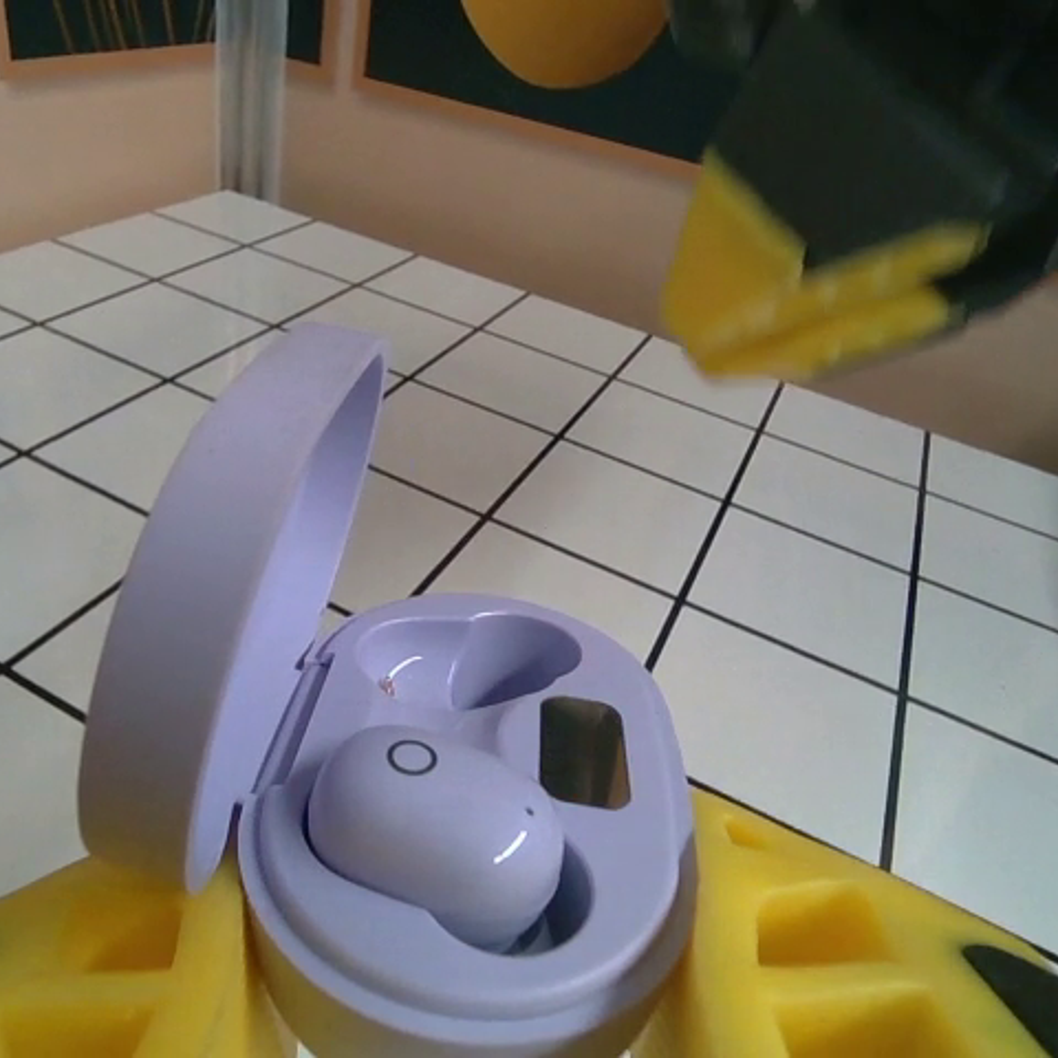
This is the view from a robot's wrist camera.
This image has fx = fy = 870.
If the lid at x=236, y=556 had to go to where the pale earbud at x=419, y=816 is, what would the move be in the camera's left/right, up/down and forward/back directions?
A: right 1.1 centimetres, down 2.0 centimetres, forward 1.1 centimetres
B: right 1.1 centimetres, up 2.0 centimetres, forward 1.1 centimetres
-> A: right 1.1 centimetres, down 2.0 centimetres, forward 1.1 centimetres
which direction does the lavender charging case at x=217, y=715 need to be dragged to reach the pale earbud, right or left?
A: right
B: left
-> A: right
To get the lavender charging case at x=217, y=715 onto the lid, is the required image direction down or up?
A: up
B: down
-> A: up
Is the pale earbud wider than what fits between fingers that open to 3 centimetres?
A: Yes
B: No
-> B: No
